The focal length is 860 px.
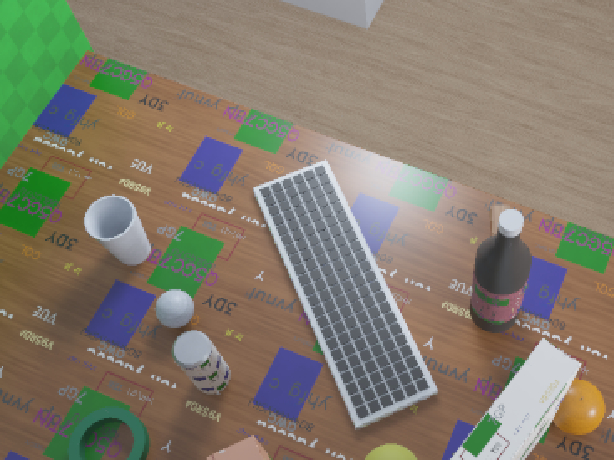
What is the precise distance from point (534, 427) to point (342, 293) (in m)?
0.465

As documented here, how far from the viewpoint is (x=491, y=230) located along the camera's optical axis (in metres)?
1.346

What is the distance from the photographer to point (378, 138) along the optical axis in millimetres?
2379

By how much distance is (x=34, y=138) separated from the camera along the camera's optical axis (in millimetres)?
1541

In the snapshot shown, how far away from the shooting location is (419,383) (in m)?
1.242

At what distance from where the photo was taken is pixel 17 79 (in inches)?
58.20

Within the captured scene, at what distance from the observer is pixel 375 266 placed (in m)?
1.337

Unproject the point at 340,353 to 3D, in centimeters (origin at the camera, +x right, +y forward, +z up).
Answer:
(5.1, 127.8, -18.3)

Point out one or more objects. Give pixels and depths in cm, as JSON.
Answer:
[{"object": "keyboard", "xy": [343, 295], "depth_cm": 131.9}, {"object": "cup", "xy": [112, 223], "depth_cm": 138.3}]

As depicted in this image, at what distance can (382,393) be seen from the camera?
124.2 cm

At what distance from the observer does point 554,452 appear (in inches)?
46.74

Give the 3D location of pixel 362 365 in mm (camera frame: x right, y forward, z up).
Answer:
(83, 1269, -200)
